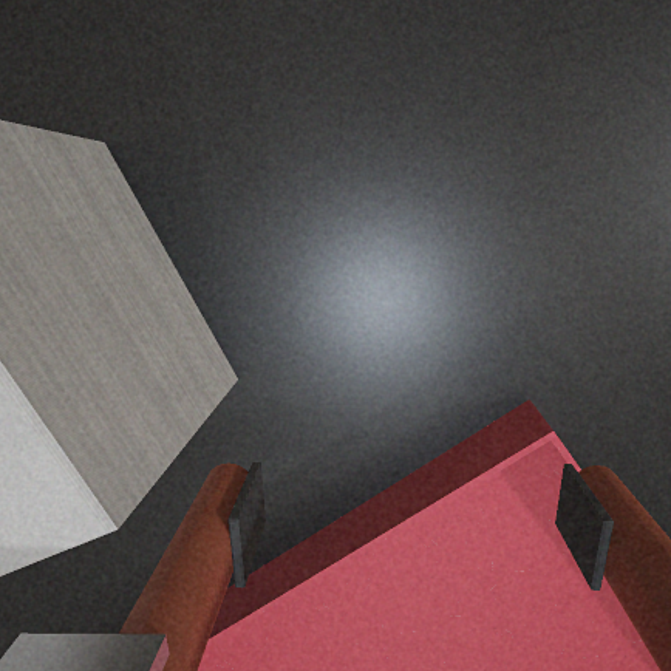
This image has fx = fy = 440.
By my estimate, the block at column 51, row 348 is 92 millimeters from the camera.
From where the picture was taken, the point at column 401, row 452 is about 163 millimeters away.
The scene depth at the tray at column 435, row 626 is 182 millimeters.
The point at column 640, row 5 is at a depth of 115 millimeters.
